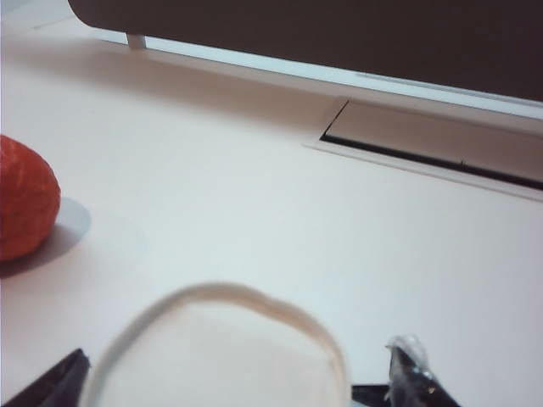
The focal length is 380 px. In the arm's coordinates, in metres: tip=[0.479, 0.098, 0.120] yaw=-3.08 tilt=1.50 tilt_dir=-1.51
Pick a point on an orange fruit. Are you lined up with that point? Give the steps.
Orange fruit: at (29, 186)
Going straight down, the gripper lands: below the image
Error right in the image ≈ -0.125 m
Error up in the image ≈ 0.115 m
Image right, in the arm's axes = (cos(yaw), sin(yaw)) = (cos(-3.08), sin(-3.08)) = (-0.998, -0.062)
Image up, in the arm's axes = (-sin(yaw), cos(yaw)) = (0.062, -0.998)
Move = error right × image right + error up × image up = -0.125 × (-0.998, -0.062) + 0.115 × (0.062, -0.998) = (0.132, -0.107) m
Target = tip + move = (0.479, 0.098) + (0.132, -0.107) = (0.611, -0.009) m
Length of the move = √(0.132² + (-0.107)²) = 0.170 m
Lined up (within 0.02 m)? 0.170 ≥ 0.02, so no
